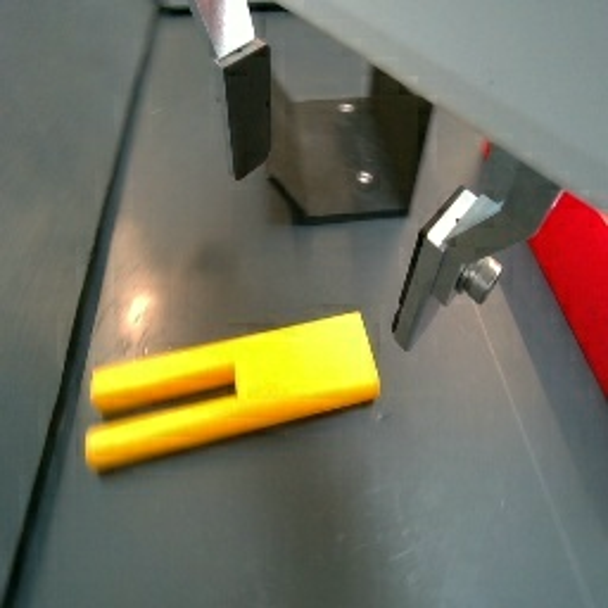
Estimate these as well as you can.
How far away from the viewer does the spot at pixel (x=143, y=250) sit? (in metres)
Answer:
0.262 metres
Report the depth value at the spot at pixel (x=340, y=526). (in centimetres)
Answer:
17.7 centimetres
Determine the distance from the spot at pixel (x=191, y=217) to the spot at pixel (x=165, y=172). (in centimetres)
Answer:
5.0 centimetres
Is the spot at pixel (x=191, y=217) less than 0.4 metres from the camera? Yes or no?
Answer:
yes
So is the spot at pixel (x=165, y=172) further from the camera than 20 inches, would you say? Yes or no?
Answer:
no
